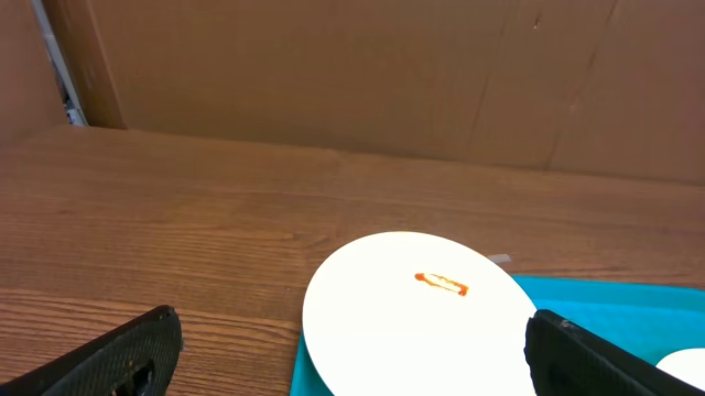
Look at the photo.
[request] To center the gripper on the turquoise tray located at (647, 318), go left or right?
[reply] Right
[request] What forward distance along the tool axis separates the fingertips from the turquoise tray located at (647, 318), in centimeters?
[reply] 17.7 centimeters
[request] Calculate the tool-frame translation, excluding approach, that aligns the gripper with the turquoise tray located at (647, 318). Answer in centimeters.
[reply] 27.4 centimeters to the right and 17.3 centimeters down
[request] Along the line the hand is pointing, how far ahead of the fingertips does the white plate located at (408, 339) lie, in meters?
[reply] 0.134 meters
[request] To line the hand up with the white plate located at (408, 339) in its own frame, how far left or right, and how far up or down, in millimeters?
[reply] 43 millimeters to the right and 152 millimeters down
